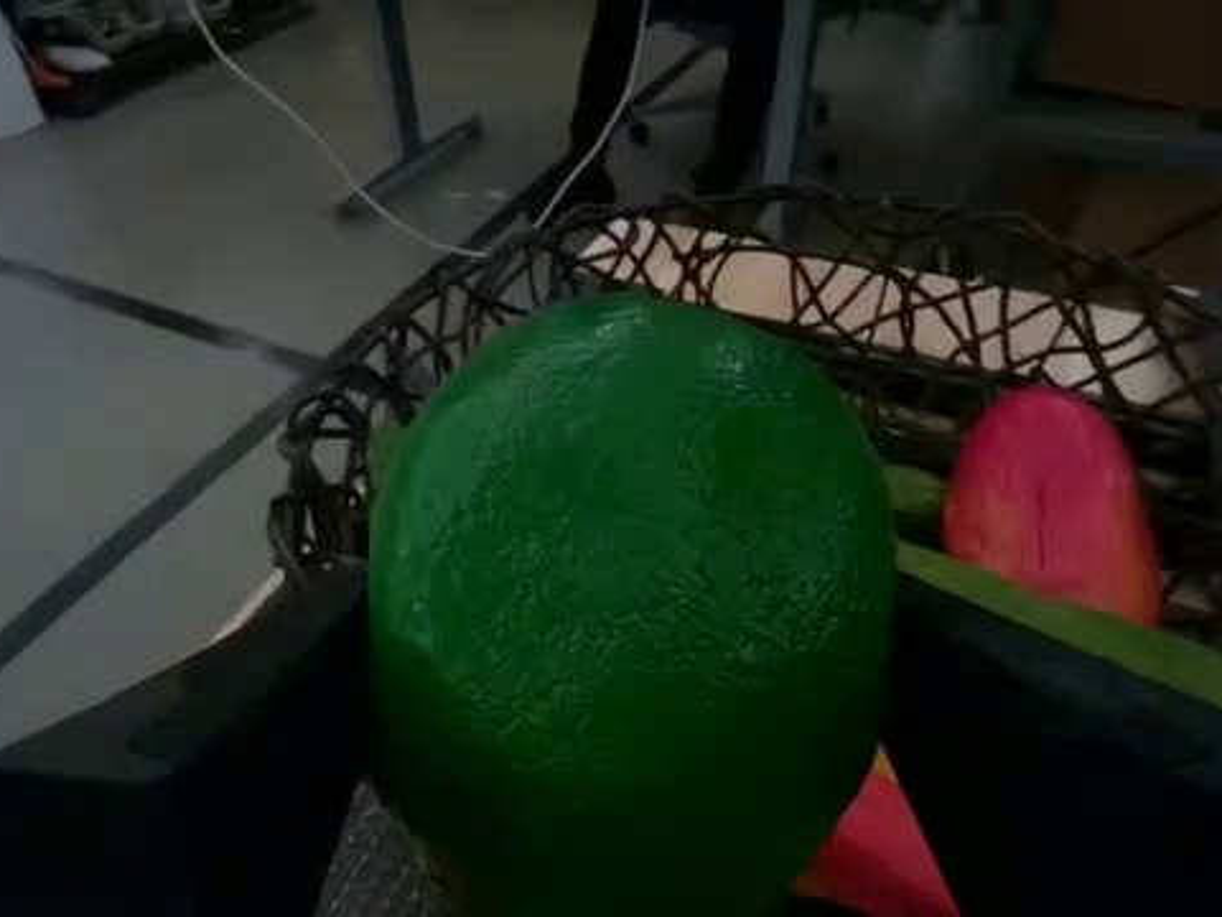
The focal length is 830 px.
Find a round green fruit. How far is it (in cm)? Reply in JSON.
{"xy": [627, 587], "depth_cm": 7.9}
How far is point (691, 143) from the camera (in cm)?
256.2
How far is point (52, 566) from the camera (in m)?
1.44
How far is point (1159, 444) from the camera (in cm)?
28.9
